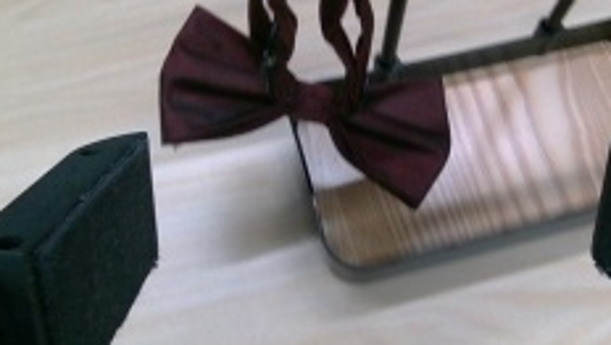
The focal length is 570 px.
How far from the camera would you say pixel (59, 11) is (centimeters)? 35 cm
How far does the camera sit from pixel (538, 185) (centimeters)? 28 cm
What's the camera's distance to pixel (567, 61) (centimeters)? 31 cm
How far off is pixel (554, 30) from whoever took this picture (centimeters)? 29 cm
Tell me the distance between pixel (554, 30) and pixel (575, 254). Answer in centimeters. 12 cm
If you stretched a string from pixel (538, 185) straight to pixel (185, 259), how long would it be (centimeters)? 18 cm
